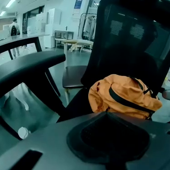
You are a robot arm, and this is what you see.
What is the Euclidean distance between the bag @ <121, 96> and pixel <149, 37> (inches)? Answer in JSON. -> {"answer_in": 13.1}
Measure the straight-line distance from pixel <86, 63> to pixel <62, 65>. I need it in inches. Answer in JSON. -> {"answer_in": 24.7}
How much distance separates the camera from pixel <62, 65> (inches)? Answer in JSON. -> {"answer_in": 66.6}
